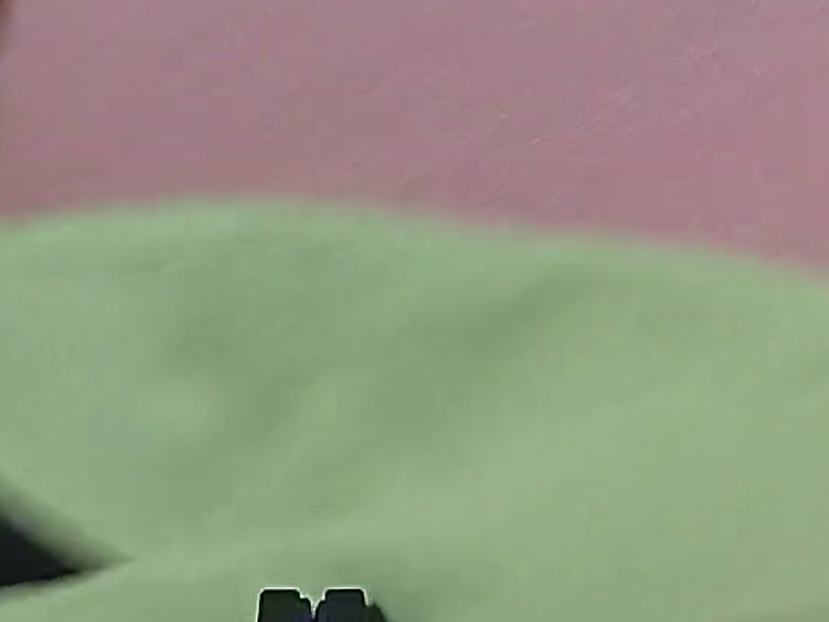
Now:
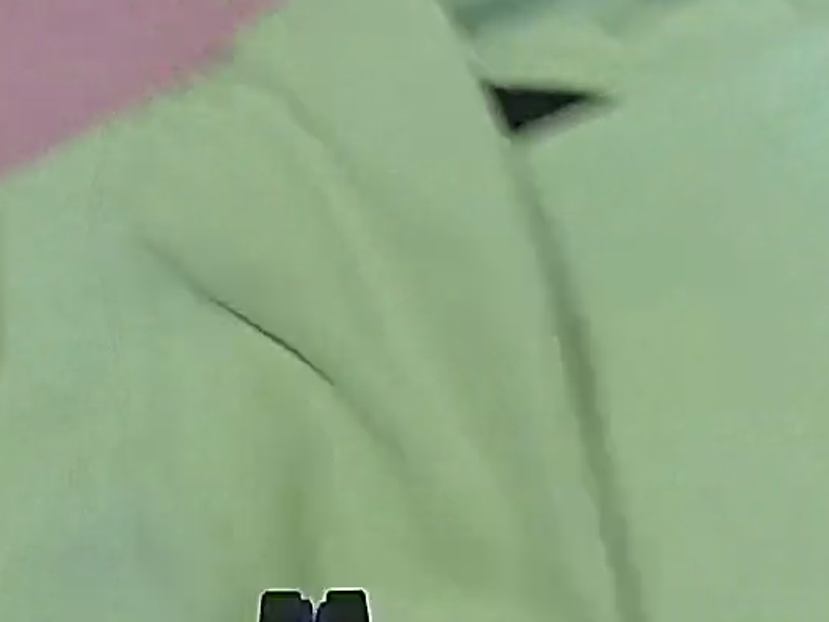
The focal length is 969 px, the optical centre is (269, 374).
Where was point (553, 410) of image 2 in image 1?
out of view
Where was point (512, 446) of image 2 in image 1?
out of view
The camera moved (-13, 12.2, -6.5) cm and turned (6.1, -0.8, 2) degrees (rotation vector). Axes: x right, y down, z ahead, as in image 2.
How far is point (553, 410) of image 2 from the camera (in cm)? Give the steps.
In image 1: out of view, so can't triangulate
Depth ~ 19.2 cm
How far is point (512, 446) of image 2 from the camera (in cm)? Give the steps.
In image 1: out of view, so can't triangulate
Depth ~ 19.3 cm
